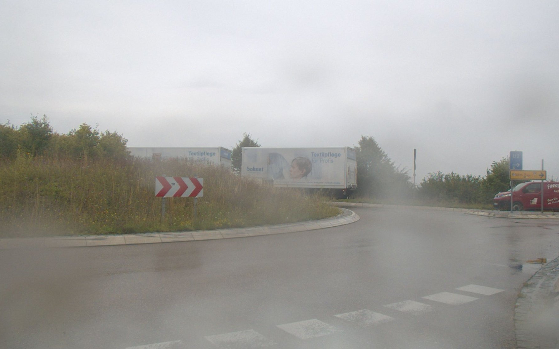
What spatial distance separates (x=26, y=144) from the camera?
62.6ft

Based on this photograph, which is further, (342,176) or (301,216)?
(342,176)

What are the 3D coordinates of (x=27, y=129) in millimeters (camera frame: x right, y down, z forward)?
(-9754, -1667, 19808)

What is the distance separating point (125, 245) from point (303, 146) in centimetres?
2323

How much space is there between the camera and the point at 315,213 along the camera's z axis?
17.3m

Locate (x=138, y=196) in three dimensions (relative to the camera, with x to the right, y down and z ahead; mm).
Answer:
(-3849, 561, 13982)

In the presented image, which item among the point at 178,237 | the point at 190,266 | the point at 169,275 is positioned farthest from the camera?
the point at 178,237

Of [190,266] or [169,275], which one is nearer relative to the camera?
[169,275]

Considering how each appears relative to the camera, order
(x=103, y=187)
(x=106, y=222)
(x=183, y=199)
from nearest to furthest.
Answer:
(x=106, y=222) → (x=183, y=199) → (x=103, y=187)

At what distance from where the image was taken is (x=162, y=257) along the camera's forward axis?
9.24m

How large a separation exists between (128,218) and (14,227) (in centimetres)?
256

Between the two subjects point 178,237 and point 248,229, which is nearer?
point 178,237

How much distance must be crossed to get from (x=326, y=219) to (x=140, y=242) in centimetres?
717

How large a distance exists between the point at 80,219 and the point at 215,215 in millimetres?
3447

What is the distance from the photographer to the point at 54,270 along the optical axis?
7.89 m

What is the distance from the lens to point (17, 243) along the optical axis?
391 inches

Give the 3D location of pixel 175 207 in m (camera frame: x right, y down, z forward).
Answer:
(-2.79, 0.85, 13.67)

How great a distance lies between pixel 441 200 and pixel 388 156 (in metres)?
6.22

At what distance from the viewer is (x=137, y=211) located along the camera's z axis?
43.6ft

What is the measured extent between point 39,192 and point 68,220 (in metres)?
2.87

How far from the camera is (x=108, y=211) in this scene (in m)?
13.1

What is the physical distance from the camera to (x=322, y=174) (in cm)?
3261

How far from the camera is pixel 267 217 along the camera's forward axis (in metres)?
14.7
